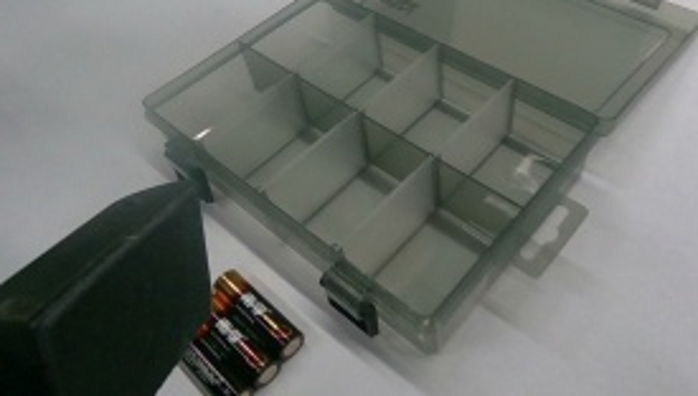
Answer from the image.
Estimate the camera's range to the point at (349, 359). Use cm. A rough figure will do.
About 24 centimeters from the camera.
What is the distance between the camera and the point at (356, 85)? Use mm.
339 millimeters or so.
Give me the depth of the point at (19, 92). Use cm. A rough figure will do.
About 39 centimeters.
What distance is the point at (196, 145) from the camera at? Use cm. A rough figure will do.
28 centimeters, roughly.
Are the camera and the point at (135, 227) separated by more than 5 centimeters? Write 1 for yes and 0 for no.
1
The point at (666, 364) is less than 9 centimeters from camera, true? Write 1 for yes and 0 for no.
0
